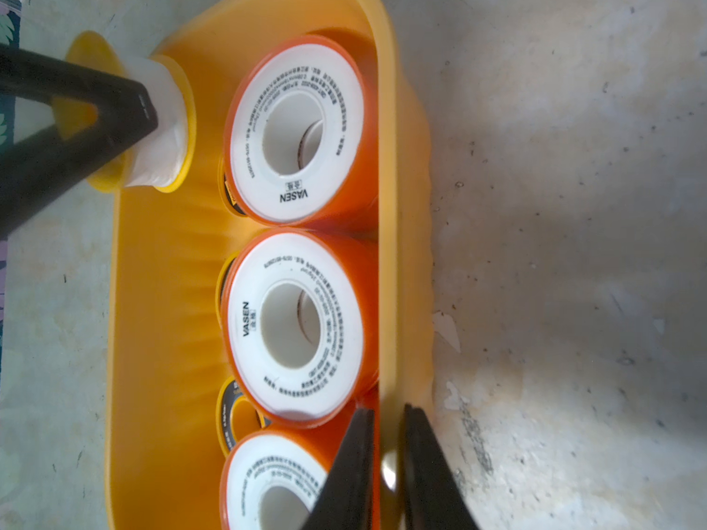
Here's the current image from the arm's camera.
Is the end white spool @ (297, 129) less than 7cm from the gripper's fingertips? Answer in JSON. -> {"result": false}
